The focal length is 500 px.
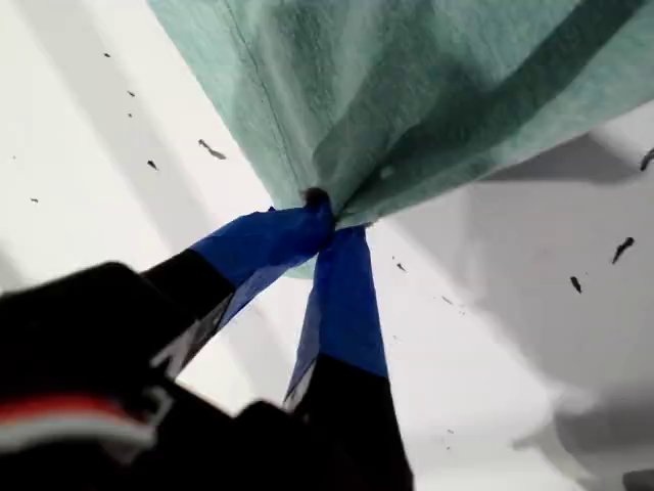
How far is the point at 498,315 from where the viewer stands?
0.157m

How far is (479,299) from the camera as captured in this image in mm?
156

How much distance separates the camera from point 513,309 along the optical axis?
0.501 feet

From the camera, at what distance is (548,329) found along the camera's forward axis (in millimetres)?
152

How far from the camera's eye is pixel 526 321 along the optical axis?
15.3 cm
